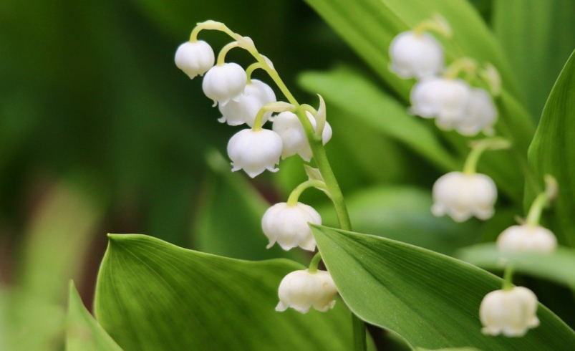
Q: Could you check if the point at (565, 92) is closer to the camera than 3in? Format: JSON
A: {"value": false}
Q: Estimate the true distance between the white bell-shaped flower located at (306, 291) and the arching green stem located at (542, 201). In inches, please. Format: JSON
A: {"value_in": 1.3}
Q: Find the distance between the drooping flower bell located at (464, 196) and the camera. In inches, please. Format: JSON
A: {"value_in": 5.5}
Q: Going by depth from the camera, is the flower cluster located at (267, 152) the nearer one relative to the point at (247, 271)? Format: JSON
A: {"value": true}
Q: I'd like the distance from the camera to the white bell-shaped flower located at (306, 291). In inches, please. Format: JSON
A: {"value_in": 5.1}
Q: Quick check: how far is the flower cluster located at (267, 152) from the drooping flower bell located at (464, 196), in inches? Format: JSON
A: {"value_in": 1.2}
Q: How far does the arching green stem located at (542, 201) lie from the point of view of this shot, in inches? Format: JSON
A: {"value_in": 5.1}
